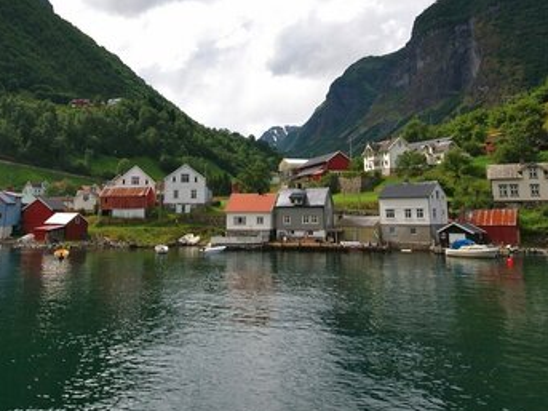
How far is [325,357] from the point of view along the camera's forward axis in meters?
27.7

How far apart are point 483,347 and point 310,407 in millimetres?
12517

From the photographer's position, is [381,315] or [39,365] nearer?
[39,365]

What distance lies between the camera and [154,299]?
43154 millimetres

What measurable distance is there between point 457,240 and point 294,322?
42820mm

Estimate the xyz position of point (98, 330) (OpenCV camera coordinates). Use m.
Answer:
(-11.49, 8.06, 33.38)

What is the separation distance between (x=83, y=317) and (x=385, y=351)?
21.5 metres

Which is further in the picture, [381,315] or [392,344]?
[381,315]

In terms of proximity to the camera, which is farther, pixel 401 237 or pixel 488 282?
pixel 401 237

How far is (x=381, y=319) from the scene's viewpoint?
118ft

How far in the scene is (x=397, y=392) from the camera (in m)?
22.7

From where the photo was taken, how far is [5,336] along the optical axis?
31.5 m

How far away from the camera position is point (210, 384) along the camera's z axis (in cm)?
2390

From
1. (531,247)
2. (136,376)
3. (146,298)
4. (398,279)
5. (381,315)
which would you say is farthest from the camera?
(531,247)

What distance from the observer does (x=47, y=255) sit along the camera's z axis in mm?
78823

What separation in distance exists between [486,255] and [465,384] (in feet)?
154

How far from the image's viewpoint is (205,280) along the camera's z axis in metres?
53.3

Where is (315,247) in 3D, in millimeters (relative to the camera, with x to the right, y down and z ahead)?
(6446, 6364, 79928)

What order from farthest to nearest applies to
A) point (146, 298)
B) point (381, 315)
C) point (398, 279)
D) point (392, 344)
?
point (398, 279) > point (146, 298) > point (381, 315) > point (392, 344)

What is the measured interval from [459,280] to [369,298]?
1293 cm

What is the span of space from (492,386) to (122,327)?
22.7 metres

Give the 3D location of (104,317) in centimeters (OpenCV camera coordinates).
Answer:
(-1229, 802, 3697)

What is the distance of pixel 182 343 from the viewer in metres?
30.6
